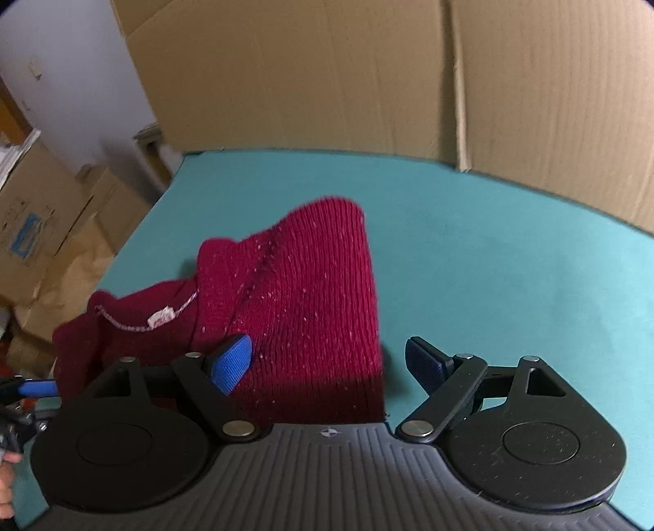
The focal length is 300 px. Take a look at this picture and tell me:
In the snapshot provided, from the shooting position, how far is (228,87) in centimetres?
29.9

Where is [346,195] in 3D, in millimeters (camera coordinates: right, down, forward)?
(19, -74, 266)

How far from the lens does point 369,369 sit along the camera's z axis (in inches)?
5.18

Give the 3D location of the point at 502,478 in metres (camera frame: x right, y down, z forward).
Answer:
(0.033, 0.037, 0.041)

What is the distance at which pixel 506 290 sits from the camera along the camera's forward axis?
0.586 ft

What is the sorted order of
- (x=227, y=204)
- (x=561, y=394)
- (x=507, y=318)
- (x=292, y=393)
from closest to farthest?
(x=561, y=394) → (x=292, y=393) → (x=507, y=318) → (x=227, y=204)

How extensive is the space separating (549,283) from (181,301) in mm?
248

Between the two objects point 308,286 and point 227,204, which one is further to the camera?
point 227,204

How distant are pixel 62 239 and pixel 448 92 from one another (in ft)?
2.619

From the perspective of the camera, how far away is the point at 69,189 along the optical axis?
517 millimetres

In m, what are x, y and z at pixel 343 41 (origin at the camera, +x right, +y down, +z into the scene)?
(0.016, -0.205, 0.207)

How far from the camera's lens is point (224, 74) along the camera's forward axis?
0.942 ft

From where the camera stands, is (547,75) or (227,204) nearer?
(547,75)

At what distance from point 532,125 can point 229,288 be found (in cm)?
24.7

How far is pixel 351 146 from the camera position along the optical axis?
291 mm

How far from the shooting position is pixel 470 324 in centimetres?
17.5

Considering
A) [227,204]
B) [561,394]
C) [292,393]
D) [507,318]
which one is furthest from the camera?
[227,204]

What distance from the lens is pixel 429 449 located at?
52 millimetres

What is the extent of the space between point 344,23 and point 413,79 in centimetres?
7.8

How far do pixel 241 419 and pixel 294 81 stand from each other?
0.302 m

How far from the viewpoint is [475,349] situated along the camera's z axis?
6.51 inches

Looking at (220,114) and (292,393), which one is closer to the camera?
(292,393)

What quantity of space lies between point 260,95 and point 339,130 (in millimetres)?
101
